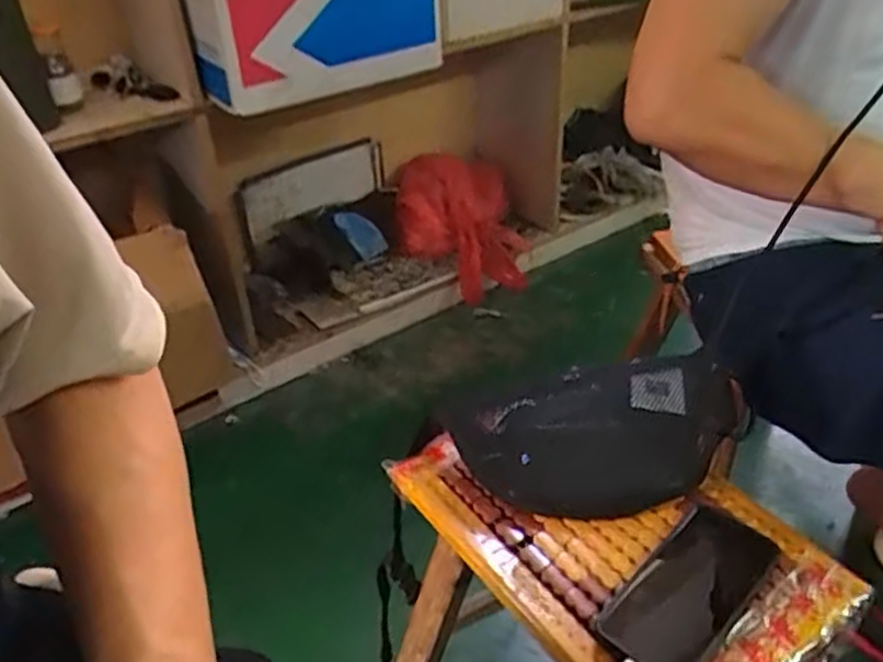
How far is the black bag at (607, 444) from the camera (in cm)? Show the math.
Opposite edges: (460, 456), (737, 416)
Physical size ≈ 27.3 cm
Apparent size = sqrt((737 - 460)^2 + (456 - 416)^2) = 280 px
Focal length ≈ 760 px
Distance = focal length * physical size / apparent size = 760 * 27.3 / 280 = 74.1 cm
